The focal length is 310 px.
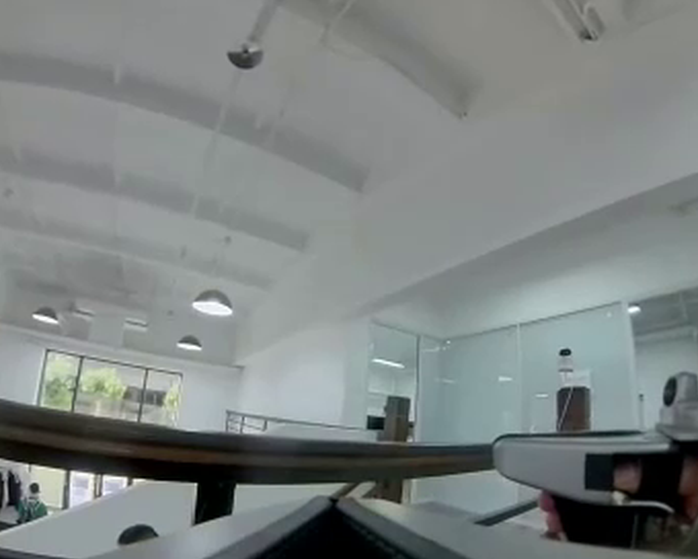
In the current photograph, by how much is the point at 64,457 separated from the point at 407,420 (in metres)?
2.456

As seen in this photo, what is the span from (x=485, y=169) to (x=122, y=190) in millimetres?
4221

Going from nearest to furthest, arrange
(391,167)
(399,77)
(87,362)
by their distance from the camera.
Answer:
(399,77) < (391,167) < (87,362)

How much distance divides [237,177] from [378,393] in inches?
131.41

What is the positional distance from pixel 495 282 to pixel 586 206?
2.638 metres

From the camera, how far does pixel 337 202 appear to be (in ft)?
13.508

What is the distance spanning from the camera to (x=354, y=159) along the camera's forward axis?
137.45 inches

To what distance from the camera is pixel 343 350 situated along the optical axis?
359.5cm

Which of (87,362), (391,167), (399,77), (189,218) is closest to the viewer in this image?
(399,77)

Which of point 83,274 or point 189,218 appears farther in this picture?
point 83,274

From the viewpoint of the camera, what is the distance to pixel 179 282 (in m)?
5.471

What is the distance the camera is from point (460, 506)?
10.619 feet

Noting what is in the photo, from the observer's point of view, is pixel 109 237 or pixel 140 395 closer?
pixel 109 237

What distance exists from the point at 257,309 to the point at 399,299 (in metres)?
3.868

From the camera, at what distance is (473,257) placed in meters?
2.185

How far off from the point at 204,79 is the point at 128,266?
3.859 meters

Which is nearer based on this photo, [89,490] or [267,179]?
[267,179]

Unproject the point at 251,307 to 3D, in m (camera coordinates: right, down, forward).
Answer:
(-2.036, 0.540, 6.293)

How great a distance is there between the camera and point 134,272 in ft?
16.692

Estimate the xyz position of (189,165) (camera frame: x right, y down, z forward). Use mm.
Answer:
(-1878, -1450, 3512)

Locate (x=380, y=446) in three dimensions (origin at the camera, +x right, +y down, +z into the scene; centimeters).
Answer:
(6.9, 33.3, 56.1)

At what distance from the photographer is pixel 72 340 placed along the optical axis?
494.6 centimetres

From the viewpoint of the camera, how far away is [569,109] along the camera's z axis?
184.9 centimetres
